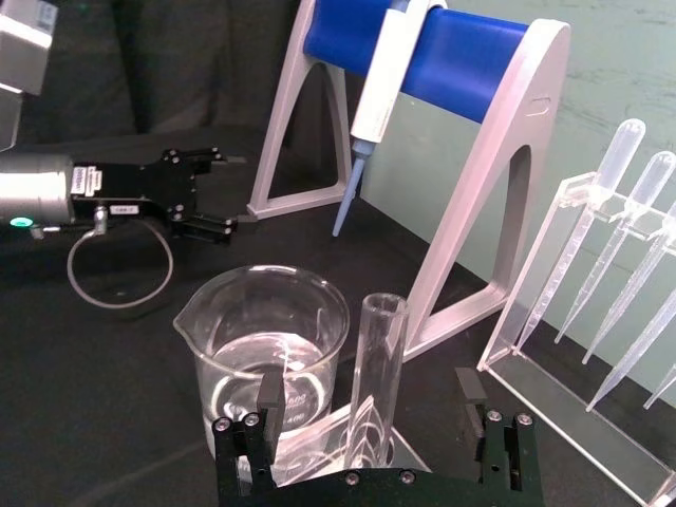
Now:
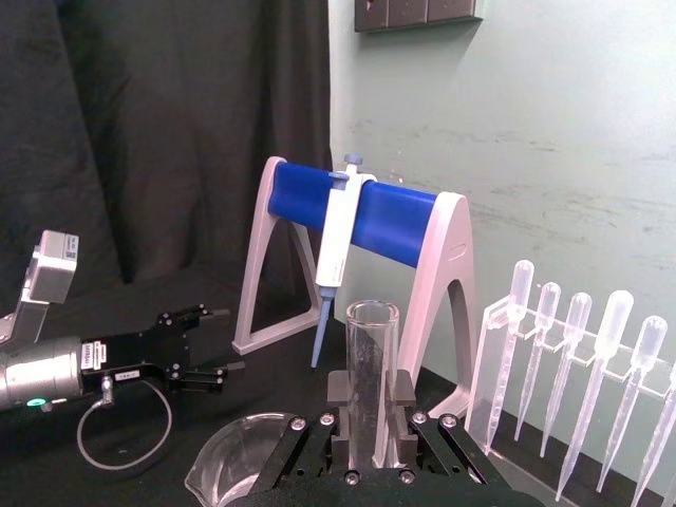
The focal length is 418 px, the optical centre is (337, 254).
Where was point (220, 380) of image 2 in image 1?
[228, 231]
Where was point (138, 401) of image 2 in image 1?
[141, 250]
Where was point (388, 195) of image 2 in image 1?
[460, 26]
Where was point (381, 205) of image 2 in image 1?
[450, 39]
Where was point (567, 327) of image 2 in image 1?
[668, 218]
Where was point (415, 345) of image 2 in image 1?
[460, 223]
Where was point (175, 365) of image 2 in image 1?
[179, 207]
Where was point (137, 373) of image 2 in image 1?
[136, 209]
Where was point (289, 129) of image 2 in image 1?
out of view
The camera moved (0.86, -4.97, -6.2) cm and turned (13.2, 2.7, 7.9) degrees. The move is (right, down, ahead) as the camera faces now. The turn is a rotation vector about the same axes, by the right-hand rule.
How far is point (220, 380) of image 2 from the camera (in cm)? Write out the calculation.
Same point in image 1: (228, 231)
Lens distortion: small
With the camera's turn undone = (228, 231) rotated by (-13.2, -2.7, -7.9) degrees = (209, 345)
Disparity in y = 345 − 380 = -35 px
Pixels from centre = 345 − 254 = 91 px
Depth = (focal length × move down − pixels from centre × move ahead) ÷ disparity = (418 × (-4.97) − 91 × (-6.2)) ÷ (-35) = (-2077.46 − (-564.2)) ÷ (-35) = -1513.26 ÷ (-35) = 43.2 cm
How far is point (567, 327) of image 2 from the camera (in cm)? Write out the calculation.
Same point in image 1: (668, 218)
Lens distortion: small
With the camera's turn undone = (668, 218) rotated by (-13.2, -2.7, -7.9) degrees = (634, 272)
Disparity in x = 634 − 567 = 67 px
Pixels from centre = 634 − 337 = 297 px
Depth = (focal length × move right − pixels from centre × move ahead) ÷ disparity = (418 × 0.86 − 297 × (-6.2)) ÷ 67 = (359.48 − (-1841.4)) ÷ 67 = 2200.88 ÷ 67 = 32.8 cm
